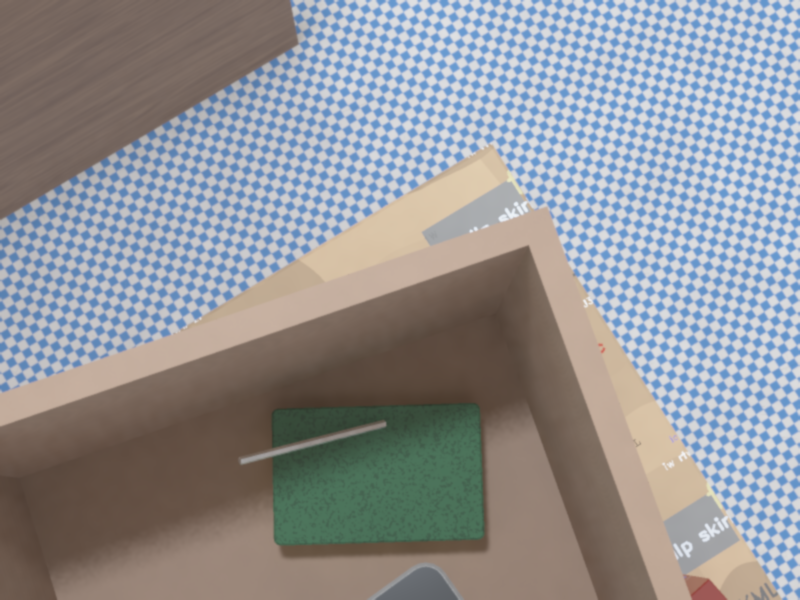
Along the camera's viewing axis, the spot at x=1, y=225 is 1565 millimetres out.
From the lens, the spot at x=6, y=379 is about 1544 millimetres away.
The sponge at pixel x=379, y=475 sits 841 millimetres from the camera.
